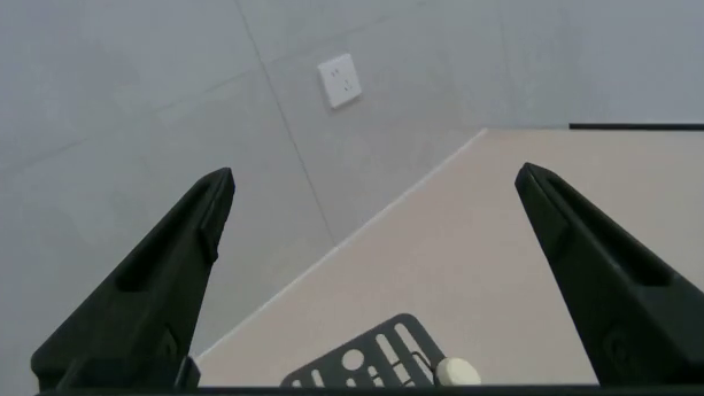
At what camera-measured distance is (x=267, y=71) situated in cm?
64.4

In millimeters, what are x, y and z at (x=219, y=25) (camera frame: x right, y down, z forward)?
(-205, -267, 581)

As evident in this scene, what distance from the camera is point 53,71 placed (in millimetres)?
456

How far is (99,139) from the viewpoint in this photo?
495 mm

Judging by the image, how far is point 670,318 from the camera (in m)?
0.070

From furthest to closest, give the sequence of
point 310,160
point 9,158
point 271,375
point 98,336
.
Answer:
point 310,160 → point 271,375 → point 9,158 → point 98,336

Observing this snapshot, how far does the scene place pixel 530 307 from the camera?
21.15 inches

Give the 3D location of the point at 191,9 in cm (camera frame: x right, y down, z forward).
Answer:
(-23.6, -27.7, 55.0)

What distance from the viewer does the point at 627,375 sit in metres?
0.078

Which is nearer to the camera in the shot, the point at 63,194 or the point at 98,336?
the point at 98,336

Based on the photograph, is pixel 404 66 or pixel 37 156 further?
pixel 404 66

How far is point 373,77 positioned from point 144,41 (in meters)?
0.451

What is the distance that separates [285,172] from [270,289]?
0.724 feet

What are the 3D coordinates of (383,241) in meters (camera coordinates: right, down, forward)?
(0.066, 0.095, 0.809)

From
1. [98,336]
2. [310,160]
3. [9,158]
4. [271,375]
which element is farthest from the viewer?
[310,160]

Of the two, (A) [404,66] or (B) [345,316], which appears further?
(A) [404,66]

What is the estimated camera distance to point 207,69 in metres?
0.576

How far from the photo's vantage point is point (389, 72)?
2.777ft

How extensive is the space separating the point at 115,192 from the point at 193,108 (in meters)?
0.164

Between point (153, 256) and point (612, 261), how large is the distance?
0.351 ft

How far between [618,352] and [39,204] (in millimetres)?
588

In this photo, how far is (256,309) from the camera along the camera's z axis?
684 mm

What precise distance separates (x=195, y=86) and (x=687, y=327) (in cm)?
61.4
